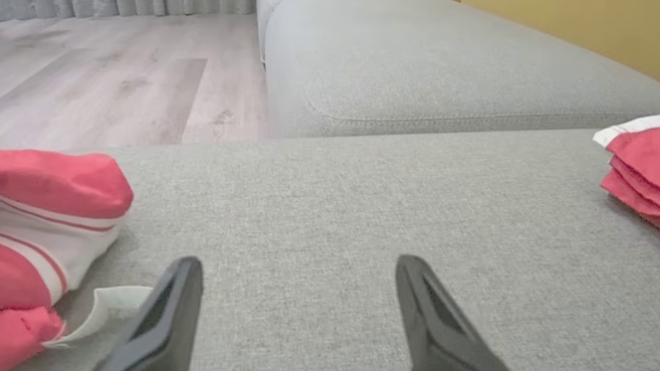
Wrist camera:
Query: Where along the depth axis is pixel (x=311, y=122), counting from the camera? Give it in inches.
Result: 25.1 inches
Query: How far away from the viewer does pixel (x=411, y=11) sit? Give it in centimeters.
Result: 113.2 centimeters
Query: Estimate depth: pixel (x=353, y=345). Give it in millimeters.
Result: 201 millimeters
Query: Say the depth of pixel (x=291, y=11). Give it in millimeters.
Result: 1305 millimeters
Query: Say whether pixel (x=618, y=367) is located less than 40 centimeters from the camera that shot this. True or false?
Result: true
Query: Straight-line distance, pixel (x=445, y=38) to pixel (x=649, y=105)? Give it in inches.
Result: 12.7 inches
